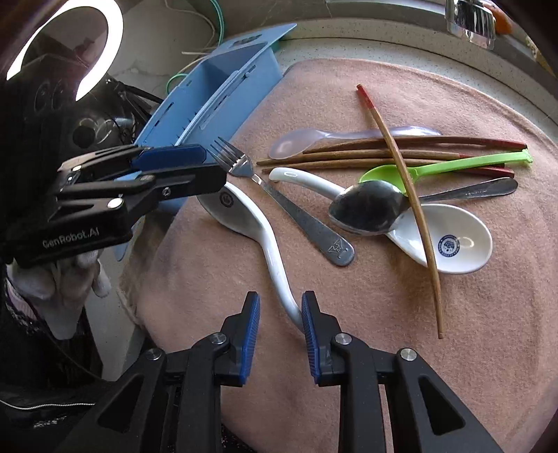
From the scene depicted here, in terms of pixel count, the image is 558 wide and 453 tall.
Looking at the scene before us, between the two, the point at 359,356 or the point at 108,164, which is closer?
the point at 359,356

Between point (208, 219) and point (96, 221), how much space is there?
0.428 ft

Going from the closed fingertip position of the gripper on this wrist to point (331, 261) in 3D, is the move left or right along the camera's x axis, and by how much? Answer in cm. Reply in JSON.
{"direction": "right", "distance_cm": 3.3}

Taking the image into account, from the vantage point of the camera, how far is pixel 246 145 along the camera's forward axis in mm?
203

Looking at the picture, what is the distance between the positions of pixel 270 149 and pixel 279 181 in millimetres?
45

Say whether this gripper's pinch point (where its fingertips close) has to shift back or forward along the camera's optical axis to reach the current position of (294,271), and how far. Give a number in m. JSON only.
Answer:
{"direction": "forward", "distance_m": 0.020}

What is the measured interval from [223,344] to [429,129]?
0.20 meters

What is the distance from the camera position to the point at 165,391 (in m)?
0.06

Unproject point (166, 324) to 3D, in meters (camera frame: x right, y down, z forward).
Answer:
(-0.120, 0.087, 0.191)

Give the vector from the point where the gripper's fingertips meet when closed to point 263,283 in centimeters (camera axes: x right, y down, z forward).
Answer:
(-1.4, -0.6, 2.7)

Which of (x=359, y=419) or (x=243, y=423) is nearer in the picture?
(x=359, y=419)

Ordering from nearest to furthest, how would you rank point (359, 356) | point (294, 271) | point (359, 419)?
point (359, 419), point (359, 356), point (294, 271)

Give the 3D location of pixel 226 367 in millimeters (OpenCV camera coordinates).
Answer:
(-20, 46, 67)

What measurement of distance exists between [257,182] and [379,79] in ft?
0.56

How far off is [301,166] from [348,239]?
71 millimetres

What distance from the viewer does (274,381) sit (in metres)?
0.13

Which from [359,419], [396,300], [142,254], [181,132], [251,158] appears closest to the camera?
[359,419]

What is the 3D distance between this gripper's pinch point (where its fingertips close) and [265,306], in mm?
26

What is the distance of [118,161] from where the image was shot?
0.403 ft

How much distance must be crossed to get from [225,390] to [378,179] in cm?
19.7

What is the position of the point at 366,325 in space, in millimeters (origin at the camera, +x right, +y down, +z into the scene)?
(53, 52, 119)

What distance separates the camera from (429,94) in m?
0.13

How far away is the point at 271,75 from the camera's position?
0.22m

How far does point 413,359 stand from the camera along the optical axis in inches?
2.39

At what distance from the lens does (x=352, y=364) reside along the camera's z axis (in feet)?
0.21

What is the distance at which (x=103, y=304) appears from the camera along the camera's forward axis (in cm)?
33.9

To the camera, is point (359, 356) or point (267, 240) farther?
point (267, 240)
